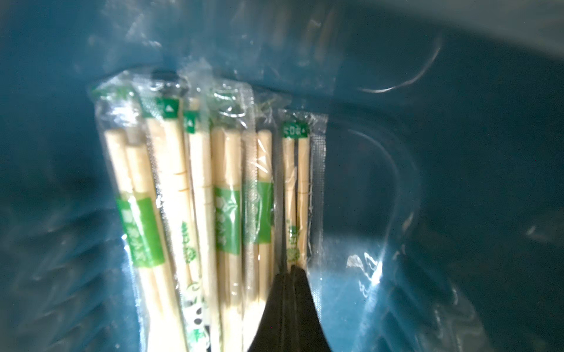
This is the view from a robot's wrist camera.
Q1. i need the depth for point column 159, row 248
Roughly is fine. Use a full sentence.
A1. Along the camera's viewing axis, point column 159, row 248 is 0.08 m out.

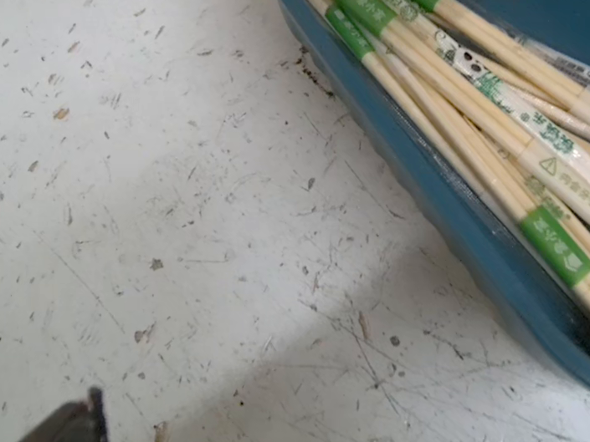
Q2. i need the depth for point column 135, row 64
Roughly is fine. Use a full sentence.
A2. Along the camera's viewing axis, point column 135, row 64 is 0.26 m out.

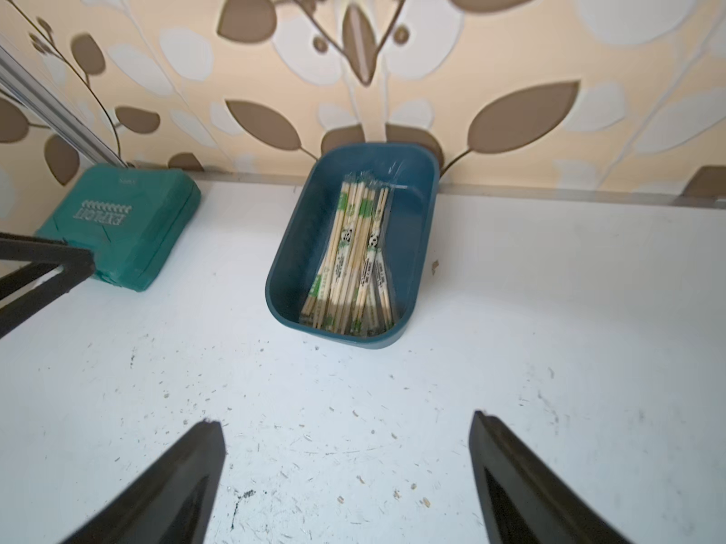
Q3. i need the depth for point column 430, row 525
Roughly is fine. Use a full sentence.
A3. Along the camera's viewing axis, point column 430, row 525 is 0.26 m out.

